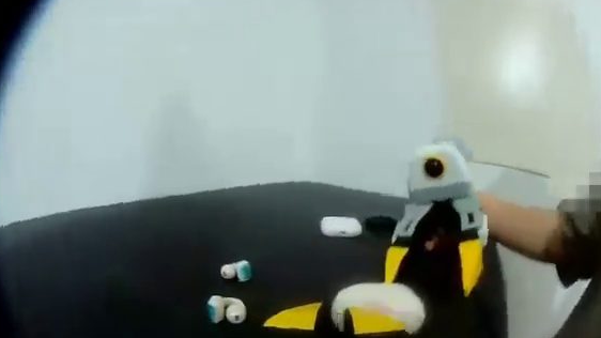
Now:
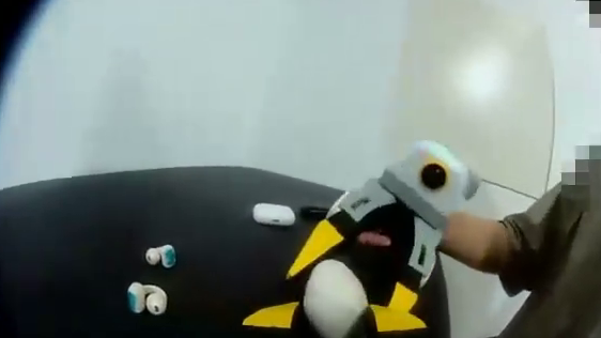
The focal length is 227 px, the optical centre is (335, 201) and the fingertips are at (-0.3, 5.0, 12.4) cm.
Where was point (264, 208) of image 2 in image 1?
[331, 220]
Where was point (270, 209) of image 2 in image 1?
[336, 221]
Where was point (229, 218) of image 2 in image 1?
[299, 233]
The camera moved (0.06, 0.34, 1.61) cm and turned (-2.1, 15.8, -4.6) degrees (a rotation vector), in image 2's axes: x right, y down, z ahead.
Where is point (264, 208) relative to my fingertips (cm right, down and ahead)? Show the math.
Same point in image 1: (331, 220)
Lens distortion: small
With the camera's turn undone = (331, 220) rotated by (2.1, -15.8, 4.6) degrees = (265, 209)
Shift in x = 265 - 264 = 1 px, too small to triangulate
Depth by eye ≈ 30.7 cm
Right of the camera ≈ -9.9 cm
Down from the camera ≈ 0.9 cm
Offset = (right, down, depth) - fingertips = (-9.9, 0.9, 30.7) - (-0.3, 5.0, 12.4) = (-9.6, -4.1, 18.3) cm
Would closing now pinch that exact spot? no
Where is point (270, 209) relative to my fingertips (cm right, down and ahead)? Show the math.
Same point in image 1: (336, 221)
Lens distortion: small
With the camera's turn undone = (336, 221) rotated by (2.1, -15.8, 4.6) degrees = (271, 211)
Shift in y = 211 - 209 = 2 px, too small to triangulate
Depth by eye ≈ 30.6 cm
Right of the camera ≈ -9.1 cm
Down from the camera ≈ 1.0 cm
Offset = (right, down, depth) - fingertips = (-9.1, 1.0, 30.6) - (-0.3, 5.0, 12.4) = (-8.8, -4.0, 18.2) cm
Would closing now pinch that exact spot? no
